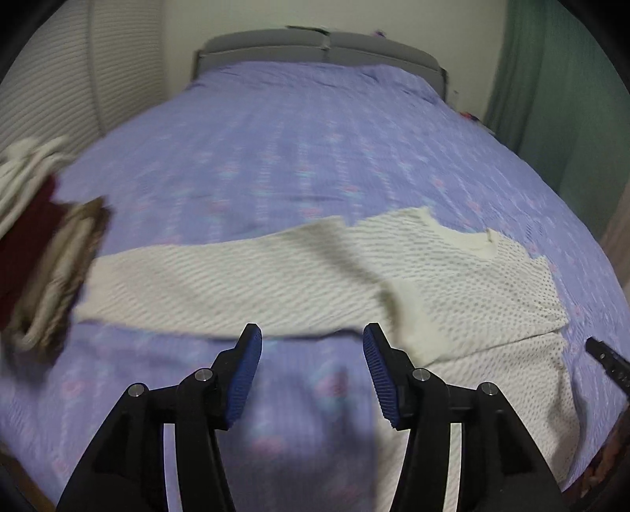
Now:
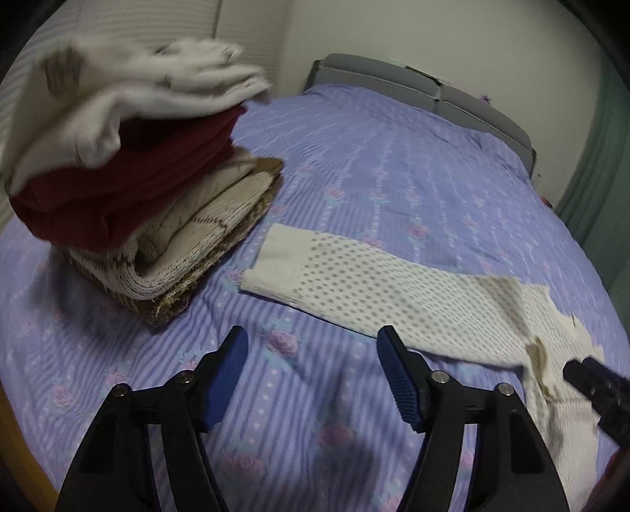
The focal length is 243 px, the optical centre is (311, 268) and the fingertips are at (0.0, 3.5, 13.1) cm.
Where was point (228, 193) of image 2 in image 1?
[67, 248]
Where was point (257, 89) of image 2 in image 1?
[47, 166]
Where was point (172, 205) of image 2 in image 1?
[29, 280]
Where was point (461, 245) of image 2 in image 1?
[275, 201]
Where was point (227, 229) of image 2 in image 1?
[63, 280]
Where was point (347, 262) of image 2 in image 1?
[137, 271]
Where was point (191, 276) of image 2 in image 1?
[52, 322]
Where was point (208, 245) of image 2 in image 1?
[51, 299]
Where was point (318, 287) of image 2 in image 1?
[116, 302]
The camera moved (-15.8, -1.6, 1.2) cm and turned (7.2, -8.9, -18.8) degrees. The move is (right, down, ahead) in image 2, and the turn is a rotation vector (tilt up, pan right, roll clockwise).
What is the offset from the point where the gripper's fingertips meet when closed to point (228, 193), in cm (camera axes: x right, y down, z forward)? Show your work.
Same point in image 1: (67, 248)
Lens distortion: too large to triangulate
Depth by eye ≈ 19.3 cm
Right of the camera ≈ -7.1 cm
Down from the camera ≈ -6.4 cm
Offset = (right, down, depth) - fingertips = (-7.1, -6.4, 19.3) - (0.0, 3.5, 13.1) = (-7.1, -9.9, 6.2) cm
Would closing now pinch that exact spot? no
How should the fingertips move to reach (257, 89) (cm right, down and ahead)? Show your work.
Same point in image 1: (47, 166)
Lens distortion: too large to triangulate
Depth by eye ≈ 14.4 cm
Right of the camera ≈ -4.1 cm
Down from the camera ≈ -13.6 cm
Offset = (right, down, depth) - fingertips = (-4.1, -13.6, 14.4) - (0.0, 3.5, 13.1) = (-4.1, -17.1, 1.3) cm
Would closing now pinch that exact spot? no
